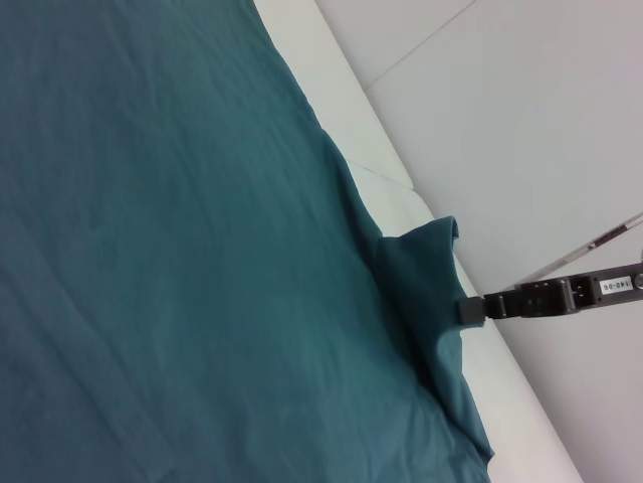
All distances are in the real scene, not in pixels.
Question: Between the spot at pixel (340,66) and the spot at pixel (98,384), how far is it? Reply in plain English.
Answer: The Euclidean distance from the spot at pixel (98,384) to the spot at pixel (340,66) measures 73.4 centimetres.

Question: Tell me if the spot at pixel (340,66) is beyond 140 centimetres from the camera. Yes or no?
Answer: no

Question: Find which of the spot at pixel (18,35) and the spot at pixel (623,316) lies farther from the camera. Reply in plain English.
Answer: In this photo, of the spot at pixel (18,35) and the spot at pixel (623,316), the more distant one is the spot at pixel (623,316).

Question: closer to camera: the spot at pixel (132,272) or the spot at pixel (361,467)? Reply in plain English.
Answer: In this photo, of the spot at pixel (132,272) and the spot at pixel (361,467), the one closer to the camera is the spot at pixel (132,272).

